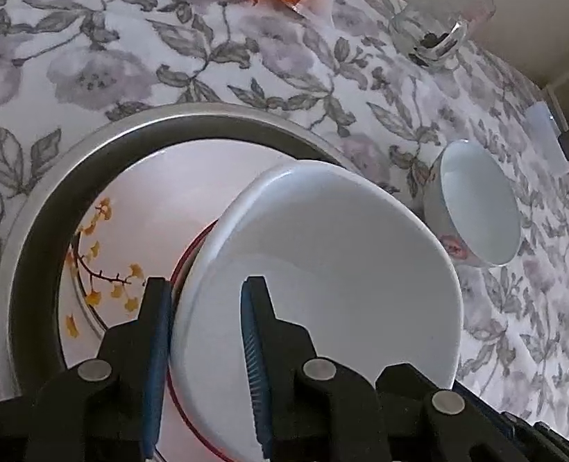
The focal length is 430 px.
Q1. The plates at x=130, y=217 closer than 20 in to the lens?
A1. yes

Q2. Depth to the point at x=360, y=209, please. [inches] Roughly is fine. Just the number.
A2. 6

Q3. Checking: how far is the point at x=374, y=121 from my camera right now? [inches] Roughly is fine. Just the number.
A3. 15

Q4. Next, the distance between the plates at x=130, y=217 and the point at x=566, y=136. [inches] Roughly is fine. Just the number.
A4. 24

